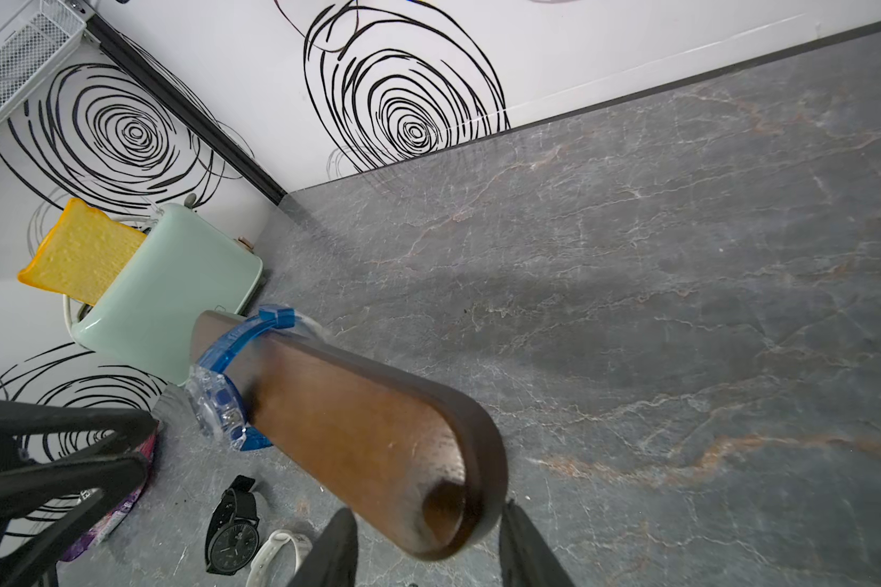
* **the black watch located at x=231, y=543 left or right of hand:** Left.
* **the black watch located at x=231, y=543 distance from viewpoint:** 32.3 cm.
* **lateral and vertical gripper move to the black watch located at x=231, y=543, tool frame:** 18.0 cm to the left; 22.5 cm down.
